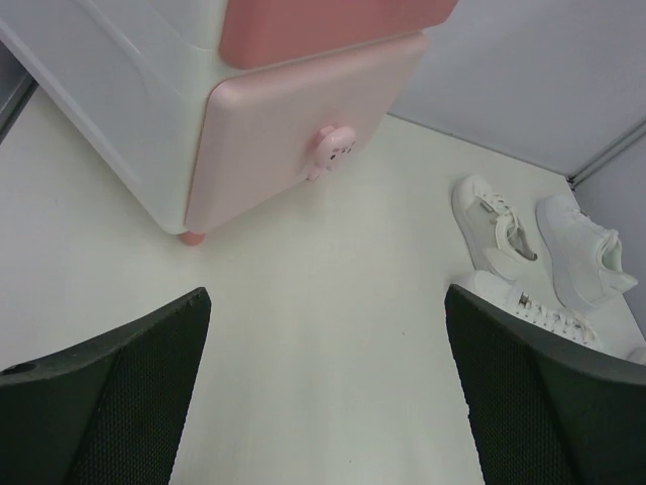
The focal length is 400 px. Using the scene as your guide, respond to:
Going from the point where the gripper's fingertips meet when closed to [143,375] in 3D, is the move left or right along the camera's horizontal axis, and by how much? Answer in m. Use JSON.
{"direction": "left", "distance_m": 0.048}

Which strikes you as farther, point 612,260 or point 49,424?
point 612,260

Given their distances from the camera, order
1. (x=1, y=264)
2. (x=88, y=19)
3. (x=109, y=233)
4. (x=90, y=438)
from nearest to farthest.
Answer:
(x=90, y=438)
(x=88, y=19)
(x=1, y=264)
(x=109, y=233)

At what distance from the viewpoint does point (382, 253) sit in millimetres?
619

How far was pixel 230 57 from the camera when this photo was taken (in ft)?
0.80

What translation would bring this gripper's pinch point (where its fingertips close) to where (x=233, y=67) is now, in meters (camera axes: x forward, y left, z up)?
(0.105, 0.060, 0.133)

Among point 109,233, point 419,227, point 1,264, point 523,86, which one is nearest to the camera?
point 1,264

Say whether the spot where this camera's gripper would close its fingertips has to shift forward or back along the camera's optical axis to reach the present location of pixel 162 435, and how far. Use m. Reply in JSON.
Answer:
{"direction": "back", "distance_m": 0.036}

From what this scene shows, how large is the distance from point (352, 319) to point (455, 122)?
23.20 inches

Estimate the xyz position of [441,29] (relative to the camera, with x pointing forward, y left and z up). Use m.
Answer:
(0.728, -0.210, 0.398)

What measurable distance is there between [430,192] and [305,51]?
1.688 feet

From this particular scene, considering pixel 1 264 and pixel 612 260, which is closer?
pixel 1 264

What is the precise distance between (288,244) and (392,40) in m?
0.29

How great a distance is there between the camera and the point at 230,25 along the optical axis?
22.6 centimetres

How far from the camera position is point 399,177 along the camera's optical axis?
29.13 inches

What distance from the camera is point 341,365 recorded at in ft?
1.61

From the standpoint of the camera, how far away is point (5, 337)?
14.51 inches

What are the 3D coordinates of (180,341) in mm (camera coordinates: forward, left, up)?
(127, 48, -31)

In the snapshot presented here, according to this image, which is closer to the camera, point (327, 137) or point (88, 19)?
point (88, 19)

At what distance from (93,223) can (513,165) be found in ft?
2.86

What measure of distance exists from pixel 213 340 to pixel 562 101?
0.88 m

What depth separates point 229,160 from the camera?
32.1 cm

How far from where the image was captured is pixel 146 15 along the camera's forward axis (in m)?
0.25

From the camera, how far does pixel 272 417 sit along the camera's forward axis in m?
0.43

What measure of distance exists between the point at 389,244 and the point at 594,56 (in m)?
0.59

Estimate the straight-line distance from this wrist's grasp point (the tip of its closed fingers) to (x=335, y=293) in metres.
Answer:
0.40

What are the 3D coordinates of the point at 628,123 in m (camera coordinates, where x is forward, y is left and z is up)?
(0.922, -0.707, 0.283)
